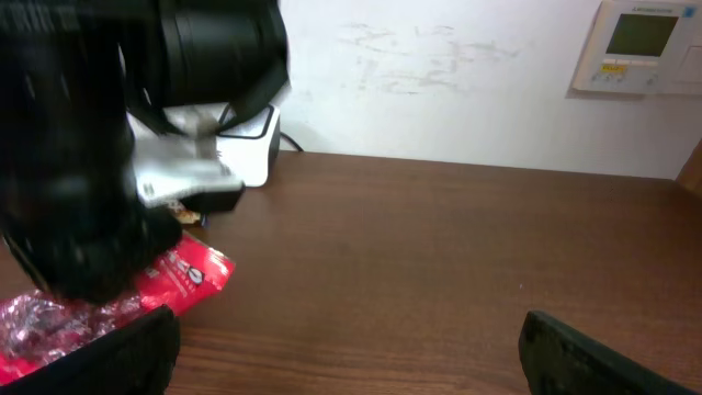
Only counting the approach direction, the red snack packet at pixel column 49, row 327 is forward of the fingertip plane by 105 mm.
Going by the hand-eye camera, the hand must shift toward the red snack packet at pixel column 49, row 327 down.
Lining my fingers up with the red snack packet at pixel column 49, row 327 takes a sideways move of 200 mm to the left.
